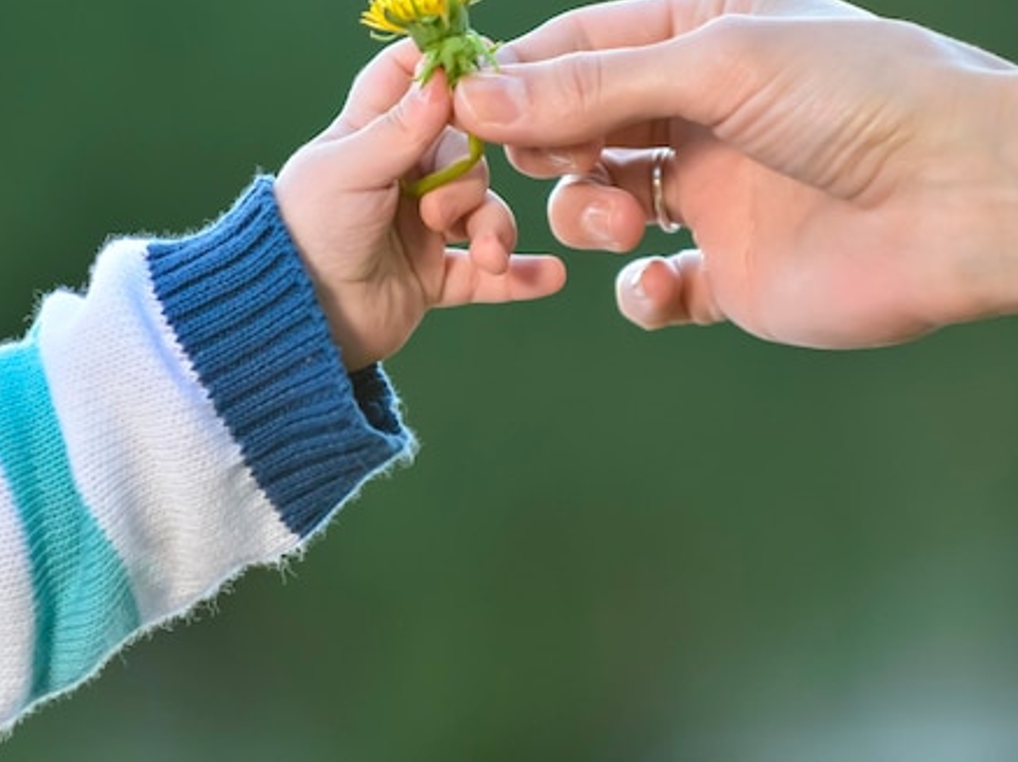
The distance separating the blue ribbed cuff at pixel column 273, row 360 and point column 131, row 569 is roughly 58 millimetres.
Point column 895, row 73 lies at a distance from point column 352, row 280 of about 136 millimetres.
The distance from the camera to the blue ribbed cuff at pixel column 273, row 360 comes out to 565 millimetres.
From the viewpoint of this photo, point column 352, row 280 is 582 millimetres away.
